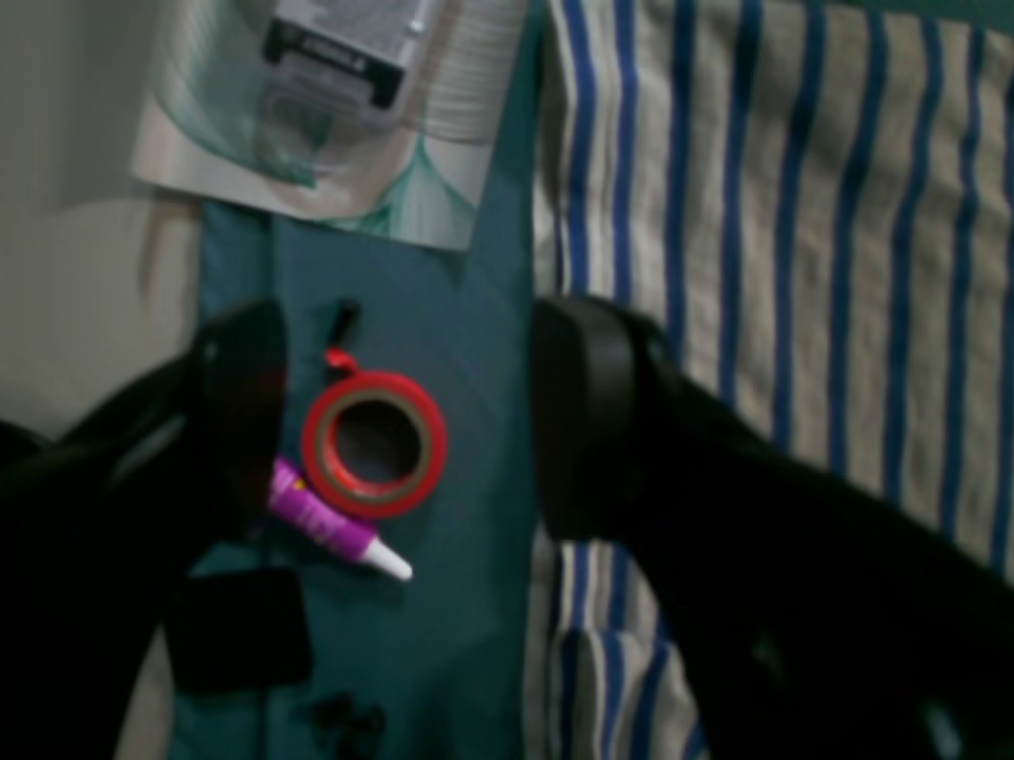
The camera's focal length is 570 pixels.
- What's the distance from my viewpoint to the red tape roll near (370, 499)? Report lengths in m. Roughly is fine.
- about 0.19 metres
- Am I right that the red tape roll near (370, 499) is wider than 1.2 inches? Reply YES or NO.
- YES
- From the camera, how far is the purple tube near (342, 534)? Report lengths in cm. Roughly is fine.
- about 19 centimetres
